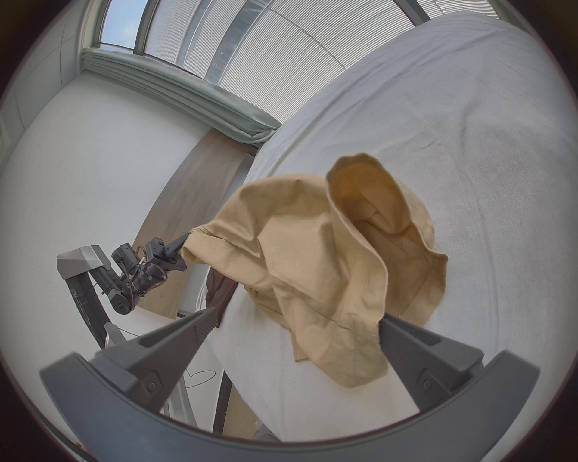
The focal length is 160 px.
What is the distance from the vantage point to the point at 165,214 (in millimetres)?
822

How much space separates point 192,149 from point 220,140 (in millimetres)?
245

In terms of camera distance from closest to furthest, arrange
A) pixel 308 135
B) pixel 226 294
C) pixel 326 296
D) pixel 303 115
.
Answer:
pixel 326 296
pixel 226 294
pixel 308 135
pixel 303 115

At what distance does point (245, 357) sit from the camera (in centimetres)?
27.1

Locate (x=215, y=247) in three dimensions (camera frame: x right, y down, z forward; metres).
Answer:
(-0.130, 0.029, 0.262)

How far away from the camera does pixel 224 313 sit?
44.8 centimetres

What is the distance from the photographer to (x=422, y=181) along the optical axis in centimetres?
14.9

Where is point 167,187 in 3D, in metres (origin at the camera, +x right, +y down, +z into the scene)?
(-0.813, -0.292, 0.857)

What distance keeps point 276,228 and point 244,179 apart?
117.9 cm

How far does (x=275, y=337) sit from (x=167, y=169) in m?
1.243

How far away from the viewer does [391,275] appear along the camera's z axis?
0.141m

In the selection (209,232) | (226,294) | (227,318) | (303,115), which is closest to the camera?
(209,232)

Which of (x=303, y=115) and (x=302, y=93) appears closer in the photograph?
(x=303, y=115)

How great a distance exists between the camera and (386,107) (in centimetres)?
24.2

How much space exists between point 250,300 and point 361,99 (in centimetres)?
62.1

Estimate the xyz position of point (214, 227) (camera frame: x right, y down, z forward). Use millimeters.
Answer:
(-138, -7, 274)

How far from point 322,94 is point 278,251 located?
94.9cm

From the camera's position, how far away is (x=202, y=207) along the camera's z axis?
3.186ft

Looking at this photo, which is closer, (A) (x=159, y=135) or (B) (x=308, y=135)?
(B) (x=308, y=135)

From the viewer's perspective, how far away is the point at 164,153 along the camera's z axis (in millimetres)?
896

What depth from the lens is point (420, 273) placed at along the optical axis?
0.120m

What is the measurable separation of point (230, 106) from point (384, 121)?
1226 mm

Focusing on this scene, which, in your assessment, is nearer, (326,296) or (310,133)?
(326,296)
